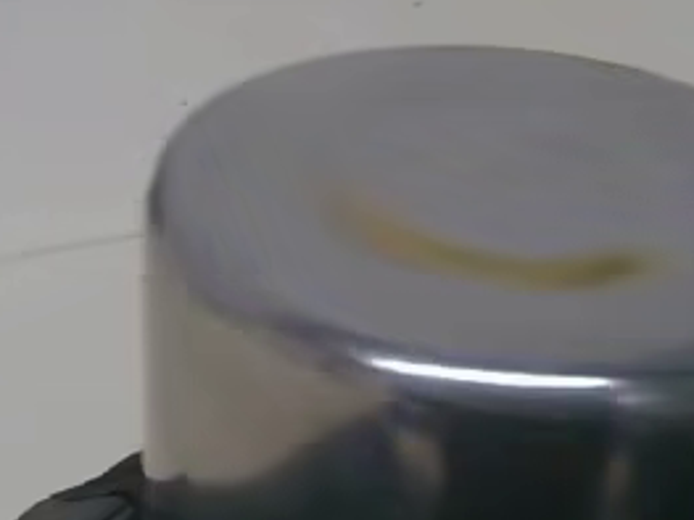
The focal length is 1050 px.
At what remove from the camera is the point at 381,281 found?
6.6cm

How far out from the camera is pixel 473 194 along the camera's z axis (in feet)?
0.249

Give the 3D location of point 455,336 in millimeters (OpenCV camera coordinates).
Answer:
(6, 5, 62)

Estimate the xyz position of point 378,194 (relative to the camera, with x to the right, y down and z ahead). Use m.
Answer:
(0.002, -0.005, 0.075)

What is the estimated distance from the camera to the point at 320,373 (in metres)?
0.060

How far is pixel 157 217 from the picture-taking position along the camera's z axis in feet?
0.239

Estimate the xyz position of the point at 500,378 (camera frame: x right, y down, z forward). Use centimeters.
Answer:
(0.9, 0.7, 5.9)

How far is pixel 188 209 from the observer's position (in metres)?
0.072

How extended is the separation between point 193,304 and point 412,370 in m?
0.015

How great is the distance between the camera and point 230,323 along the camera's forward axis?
0.208ft

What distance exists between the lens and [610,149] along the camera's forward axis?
8.3 cm

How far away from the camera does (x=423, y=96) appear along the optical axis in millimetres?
89

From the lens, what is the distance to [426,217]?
0.240 feet
